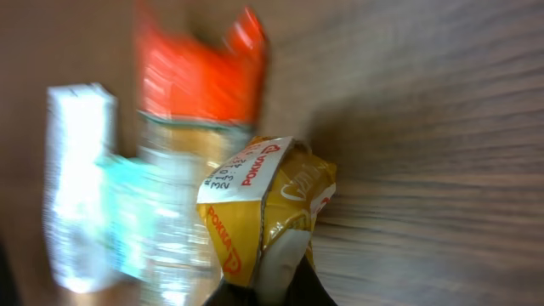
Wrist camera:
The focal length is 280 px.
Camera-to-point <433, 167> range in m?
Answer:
0.16 m
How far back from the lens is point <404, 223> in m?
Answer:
0.17 m
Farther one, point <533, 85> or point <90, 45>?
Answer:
point <90, 45>
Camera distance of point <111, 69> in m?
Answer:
0.26 m
